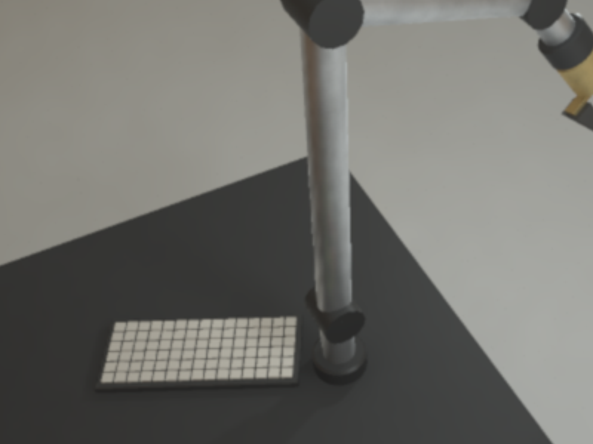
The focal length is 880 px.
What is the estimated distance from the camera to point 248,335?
137.0 centimetres

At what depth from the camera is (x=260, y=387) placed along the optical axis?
4.310ft

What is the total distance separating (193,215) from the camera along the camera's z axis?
159.3 cm

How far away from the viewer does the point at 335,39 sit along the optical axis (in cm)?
89.6

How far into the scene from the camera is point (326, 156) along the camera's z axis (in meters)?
1.013

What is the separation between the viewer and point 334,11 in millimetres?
874

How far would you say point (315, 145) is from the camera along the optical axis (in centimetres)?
100.9

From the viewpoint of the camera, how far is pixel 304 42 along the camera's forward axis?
92.0 centimetres

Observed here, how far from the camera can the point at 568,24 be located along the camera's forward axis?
1141mm
